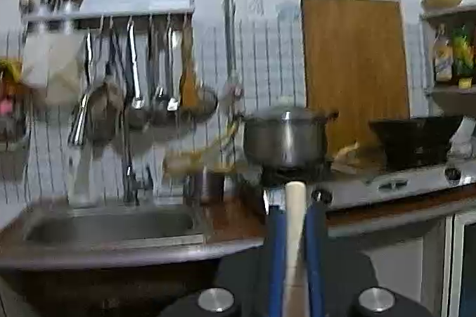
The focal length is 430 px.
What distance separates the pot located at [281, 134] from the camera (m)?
approx. 1.182 m
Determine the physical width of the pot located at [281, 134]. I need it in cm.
approx. 23.0 cm
